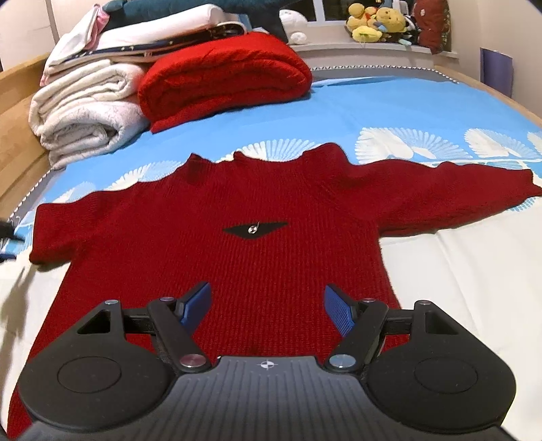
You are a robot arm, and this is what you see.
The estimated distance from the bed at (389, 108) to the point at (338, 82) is 12.3 inches.
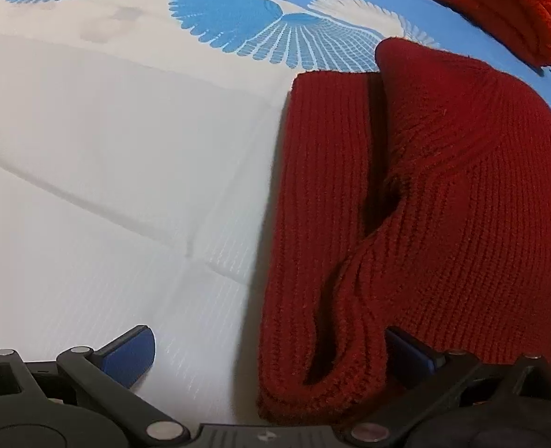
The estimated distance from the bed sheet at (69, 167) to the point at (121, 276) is 3.3 inches.
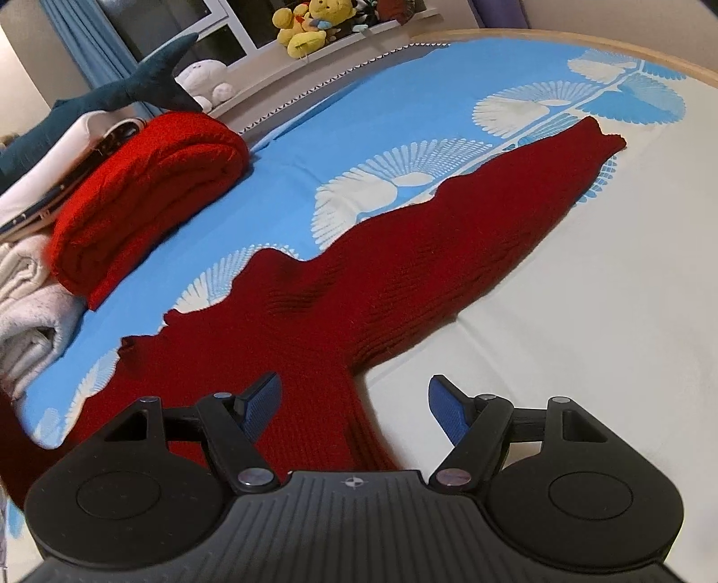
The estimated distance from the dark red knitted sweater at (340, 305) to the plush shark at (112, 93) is 35.0 inches.
